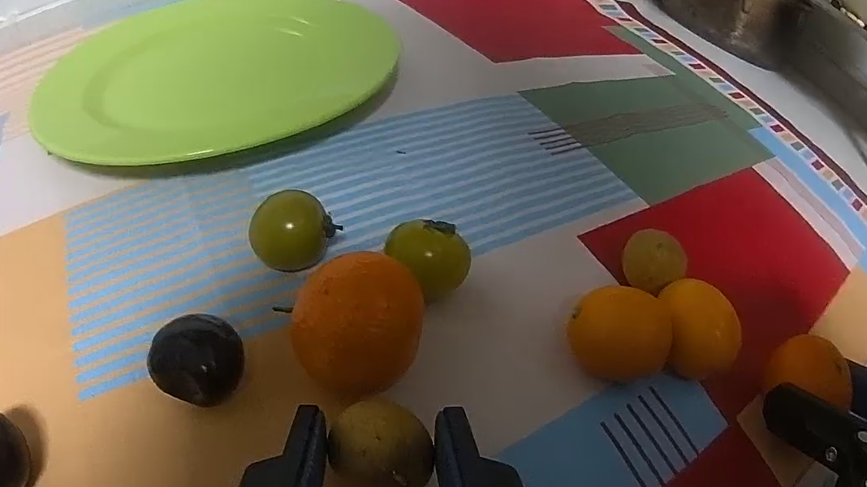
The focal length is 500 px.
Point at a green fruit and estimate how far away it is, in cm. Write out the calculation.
Pixel: (433, 251)
Endpoints: (404, 222), (460, 284)
Span in the image = √((460 − 404)² + (284 − 222)²) = 84 px
True span ≈ 2.7 cm
Depth = focal length × true span / span in the image = 500 × 2.7 / 84 = 16.1 cm
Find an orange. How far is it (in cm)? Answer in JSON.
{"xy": [618, 331], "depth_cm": 13.9}
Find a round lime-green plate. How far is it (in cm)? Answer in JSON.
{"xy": [230, 71], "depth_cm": 26.2}
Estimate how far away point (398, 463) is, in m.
0.107
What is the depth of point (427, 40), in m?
0.313
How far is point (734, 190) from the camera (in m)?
0.237
